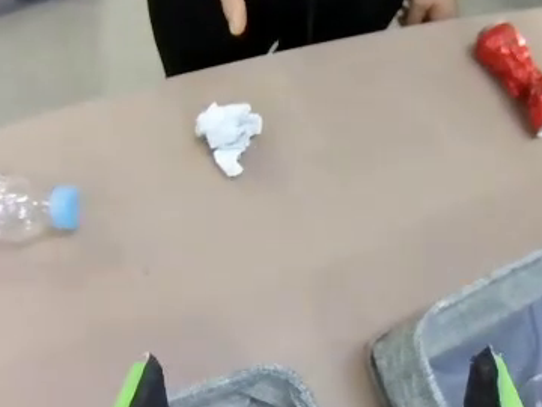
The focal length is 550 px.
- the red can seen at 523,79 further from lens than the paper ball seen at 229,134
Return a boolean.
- True
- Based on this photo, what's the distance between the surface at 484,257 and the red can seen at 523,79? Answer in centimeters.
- 19.8 centimeters
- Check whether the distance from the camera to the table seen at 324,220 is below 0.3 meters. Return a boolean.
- False
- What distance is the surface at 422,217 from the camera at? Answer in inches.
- 18.4 inches
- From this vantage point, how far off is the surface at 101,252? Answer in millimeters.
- 416 millimeters
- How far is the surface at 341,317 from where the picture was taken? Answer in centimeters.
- 42.0 centimeters
